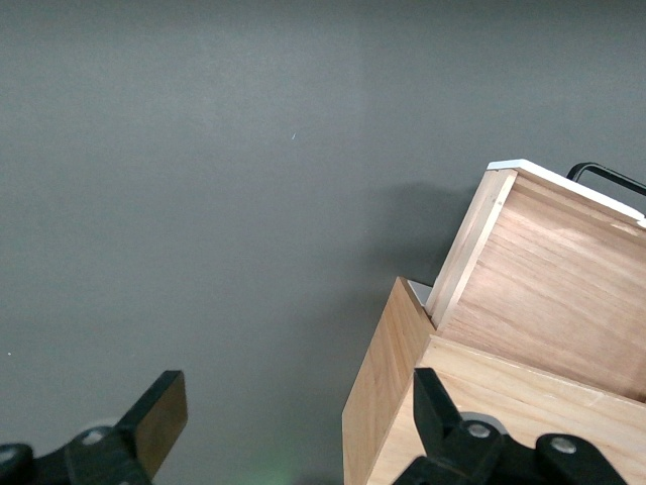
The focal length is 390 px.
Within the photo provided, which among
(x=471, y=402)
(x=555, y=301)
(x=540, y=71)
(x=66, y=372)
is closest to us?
(x=471, y=402)

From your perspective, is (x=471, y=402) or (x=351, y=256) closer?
(x=471, y=402)

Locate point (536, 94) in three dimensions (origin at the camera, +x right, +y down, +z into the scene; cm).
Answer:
(28.6, -20.7, 52.8)

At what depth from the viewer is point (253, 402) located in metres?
0.652

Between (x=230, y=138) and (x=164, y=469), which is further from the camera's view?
(x=164, y=469)

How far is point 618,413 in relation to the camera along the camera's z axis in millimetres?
402

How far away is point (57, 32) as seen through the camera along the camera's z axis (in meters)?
0.523

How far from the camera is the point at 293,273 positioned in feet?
1.956

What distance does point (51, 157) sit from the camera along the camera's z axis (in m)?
0.562

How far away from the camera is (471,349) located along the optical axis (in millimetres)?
394

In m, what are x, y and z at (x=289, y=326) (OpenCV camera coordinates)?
(-0.058, 0.126, 0.618)

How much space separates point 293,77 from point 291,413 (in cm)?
52.6

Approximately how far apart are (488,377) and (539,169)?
0.214 metres

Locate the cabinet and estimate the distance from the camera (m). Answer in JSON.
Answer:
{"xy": [483, 405], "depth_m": 0.404}

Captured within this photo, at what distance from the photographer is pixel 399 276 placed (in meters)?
0.592

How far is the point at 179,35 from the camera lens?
520 millimetres

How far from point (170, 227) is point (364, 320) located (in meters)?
0.328

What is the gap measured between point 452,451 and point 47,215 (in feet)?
2.196
